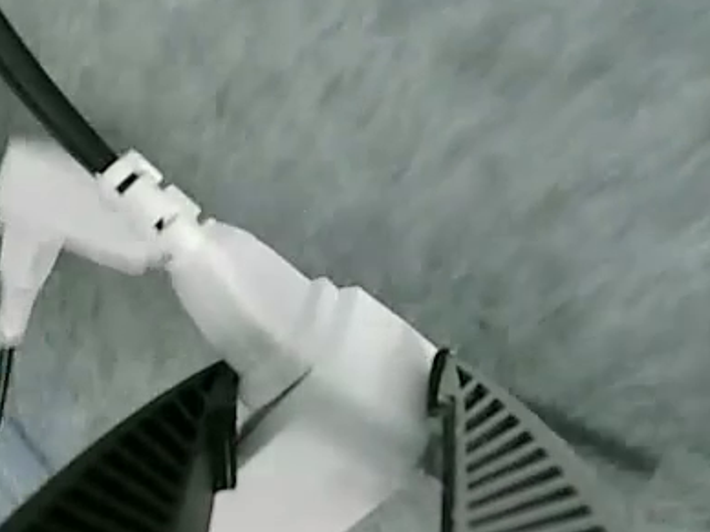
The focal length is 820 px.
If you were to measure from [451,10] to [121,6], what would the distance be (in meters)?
0.093

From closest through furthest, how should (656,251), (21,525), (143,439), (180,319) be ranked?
(21,525) → (143,439) → (656,251) → (180,319)

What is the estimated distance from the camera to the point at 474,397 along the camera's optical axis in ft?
0.390

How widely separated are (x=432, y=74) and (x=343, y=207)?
1.70 inches

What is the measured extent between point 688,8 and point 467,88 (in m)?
0.051

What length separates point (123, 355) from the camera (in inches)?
10.51

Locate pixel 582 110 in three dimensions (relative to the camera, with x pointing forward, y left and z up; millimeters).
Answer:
(200, -54, 37)

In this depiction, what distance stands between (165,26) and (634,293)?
142 mm

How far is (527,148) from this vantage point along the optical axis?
20.6cm

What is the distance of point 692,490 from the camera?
0.724 feet

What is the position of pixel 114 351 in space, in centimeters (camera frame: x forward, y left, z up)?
(26.8, 7.9, -2.8)

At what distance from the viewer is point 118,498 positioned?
0.321 feet

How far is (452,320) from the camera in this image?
227 millimetres

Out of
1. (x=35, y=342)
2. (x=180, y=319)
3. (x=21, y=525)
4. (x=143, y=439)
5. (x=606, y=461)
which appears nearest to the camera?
(x=21, y=525)

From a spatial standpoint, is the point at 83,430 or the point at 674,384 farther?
the point at 83,430

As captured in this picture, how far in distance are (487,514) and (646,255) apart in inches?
5.04

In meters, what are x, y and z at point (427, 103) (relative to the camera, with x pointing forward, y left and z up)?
(0.211, -0.018, 0.041)

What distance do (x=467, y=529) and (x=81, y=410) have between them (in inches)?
8.58

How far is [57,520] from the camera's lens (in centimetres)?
9.0

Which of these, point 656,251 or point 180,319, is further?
point 180,319

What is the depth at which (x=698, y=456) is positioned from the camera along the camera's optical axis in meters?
0.217

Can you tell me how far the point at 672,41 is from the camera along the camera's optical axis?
0.620 feet

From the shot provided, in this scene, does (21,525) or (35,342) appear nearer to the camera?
(21,525)
